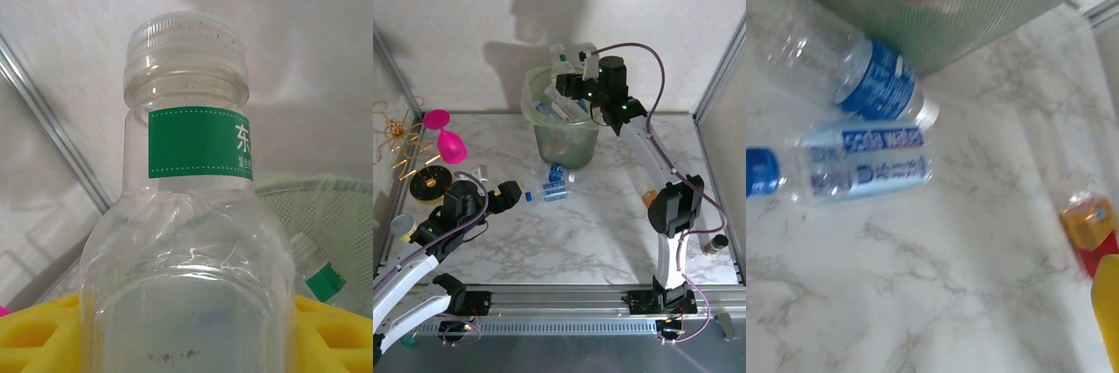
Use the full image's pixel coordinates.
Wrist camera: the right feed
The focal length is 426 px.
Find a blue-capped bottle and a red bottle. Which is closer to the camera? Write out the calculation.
Blue-capped bottle: pixel (834, 173), depth ≈ 29.0 cm
Red bottle: pixel (1096, 230), depth ≈ 49.7 cm
Comparison: 29.0 < 49.7
Closer: blue-capped bottle
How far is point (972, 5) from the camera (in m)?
0.33
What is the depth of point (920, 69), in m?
0.42
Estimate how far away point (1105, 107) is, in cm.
74.4
